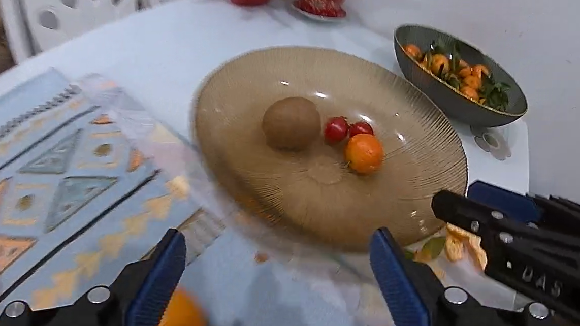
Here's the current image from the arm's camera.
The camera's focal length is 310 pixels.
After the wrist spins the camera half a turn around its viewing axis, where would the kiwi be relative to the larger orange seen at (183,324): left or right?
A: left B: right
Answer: A
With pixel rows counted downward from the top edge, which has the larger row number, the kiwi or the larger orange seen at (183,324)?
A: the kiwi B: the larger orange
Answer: B
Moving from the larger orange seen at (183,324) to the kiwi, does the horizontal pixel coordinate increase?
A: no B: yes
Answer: B
